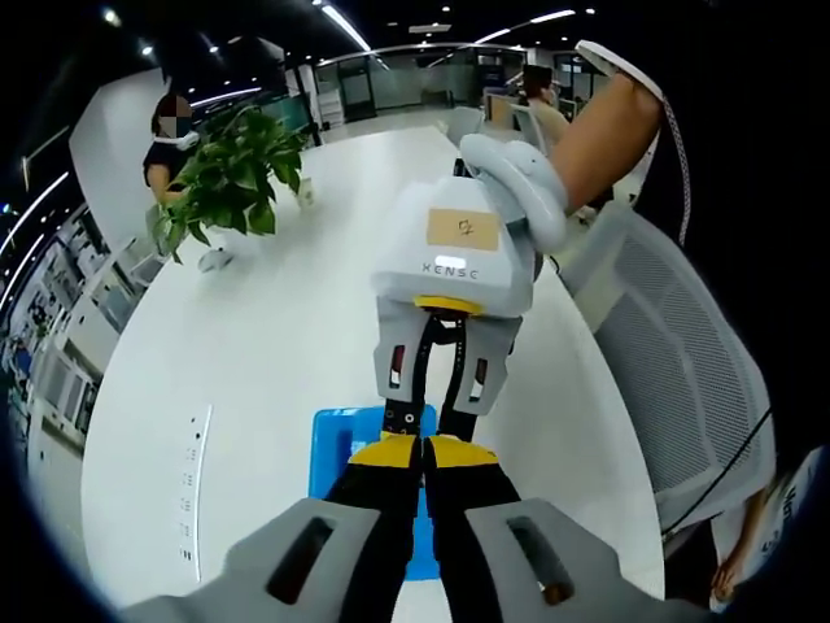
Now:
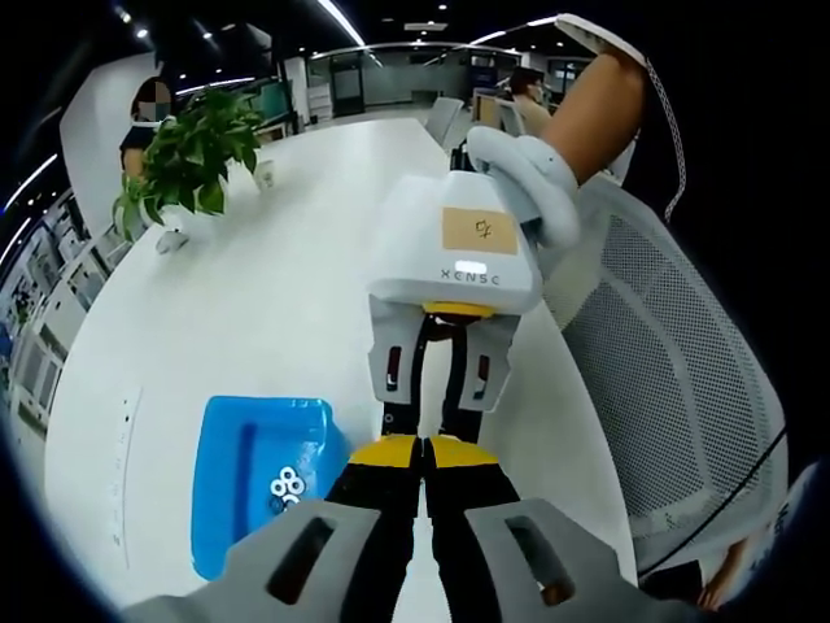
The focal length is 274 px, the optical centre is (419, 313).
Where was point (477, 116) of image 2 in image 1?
[489, 115]
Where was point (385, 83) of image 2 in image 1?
[394, 86]
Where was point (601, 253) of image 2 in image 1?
[619, 268]
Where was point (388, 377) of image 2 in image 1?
moved
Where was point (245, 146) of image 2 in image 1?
[289, 167]
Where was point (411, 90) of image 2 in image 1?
[420, 92]
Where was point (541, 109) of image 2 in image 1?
[556, 113]
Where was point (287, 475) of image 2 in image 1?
hidden
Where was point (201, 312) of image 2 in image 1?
[267, 331]
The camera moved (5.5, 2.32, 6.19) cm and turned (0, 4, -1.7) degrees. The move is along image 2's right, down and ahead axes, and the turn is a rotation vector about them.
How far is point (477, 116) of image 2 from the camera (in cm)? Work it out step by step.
Same point in image 1: (489, 115)
Lens distortion: too large to triangulate
Estimated depth ≈ 425.2 cm
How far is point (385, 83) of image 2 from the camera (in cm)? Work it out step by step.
Same point in image 1: (394, 86)
Lens distortion: too large to triangulate
Estimated depth ≈ 416.9 cm
